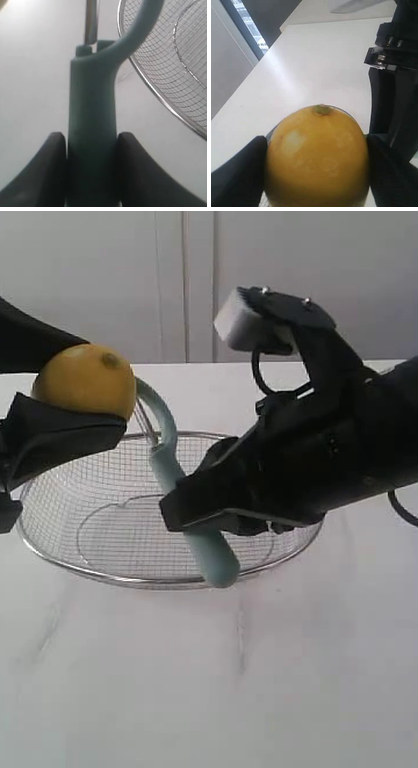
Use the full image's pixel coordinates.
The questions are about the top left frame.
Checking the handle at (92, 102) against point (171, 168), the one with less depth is the handle at (92, 102).
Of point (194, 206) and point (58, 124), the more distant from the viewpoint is point (58, 124).
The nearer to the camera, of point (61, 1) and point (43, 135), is point (43, 135).
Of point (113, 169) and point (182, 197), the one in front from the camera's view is point (182, 197).
